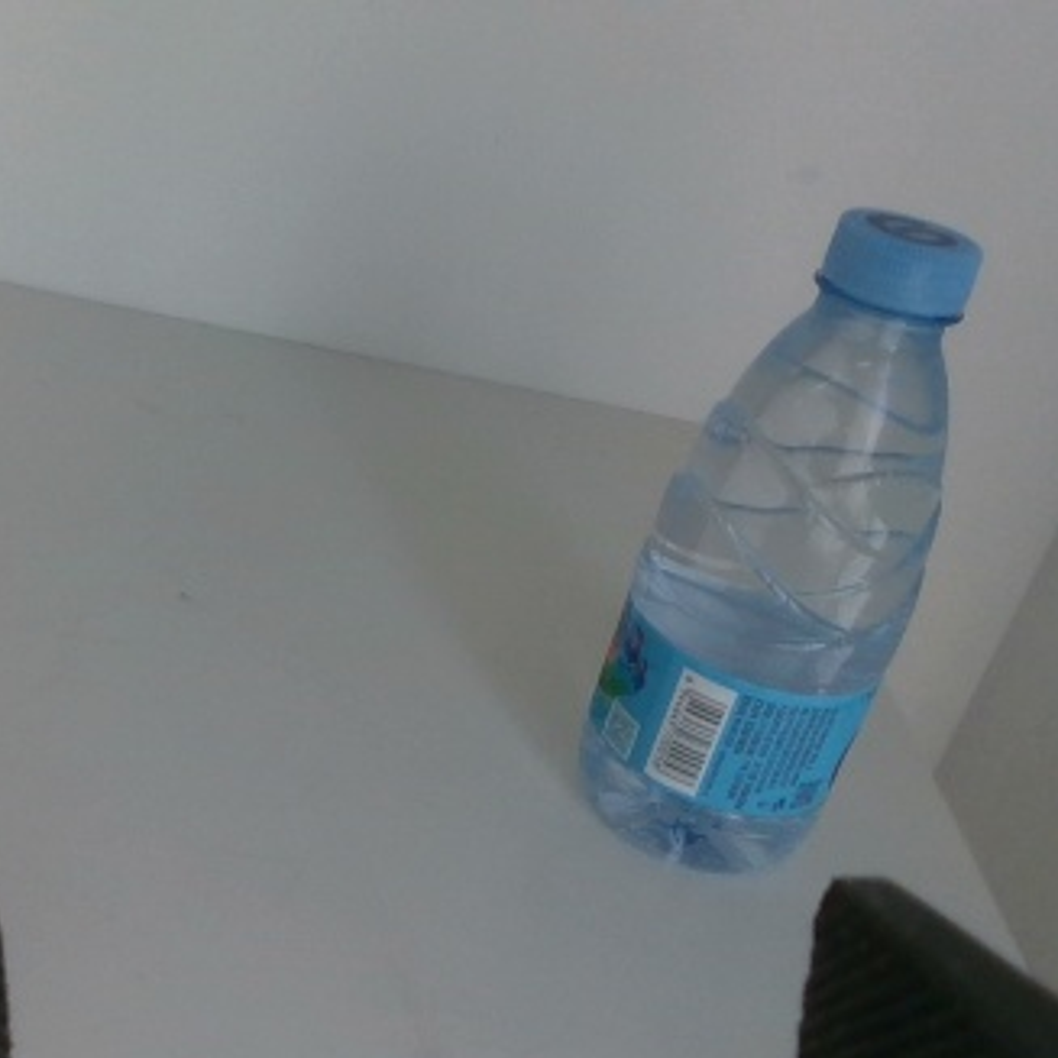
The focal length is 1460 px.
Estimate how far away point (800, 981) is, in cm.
37.1
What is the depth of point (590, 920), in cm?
37.3
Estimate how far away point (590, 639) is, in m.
0.491
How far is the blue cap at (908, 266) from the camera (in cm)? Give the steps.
Physical size: about 3.1 cm
Edge pixels: (833, 244), (973, 286)
Size in pixels = sqrt((973 - 833)^2 + (286 - 244)^2) = 146 px
Depth = focal length * physical size / size in pixels = 1460 * 3.1 / 146 = 31.0 cm
